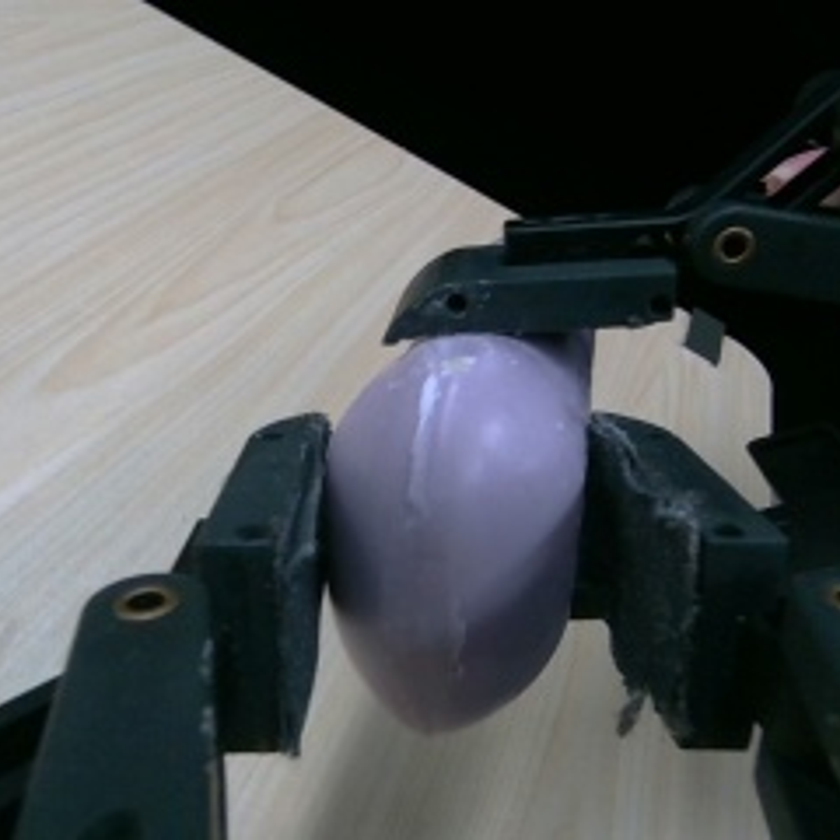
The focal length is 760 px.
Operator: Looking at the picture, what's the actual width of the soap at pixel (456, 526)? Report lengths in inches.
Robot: Approx. 1.1 inches.
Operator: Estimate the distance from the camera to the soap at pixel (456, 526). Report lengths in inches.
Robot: Approx. 3.2 inches.
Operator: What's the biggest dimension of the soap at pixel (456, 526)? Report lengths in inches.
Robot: Approx. 1.8 inches.
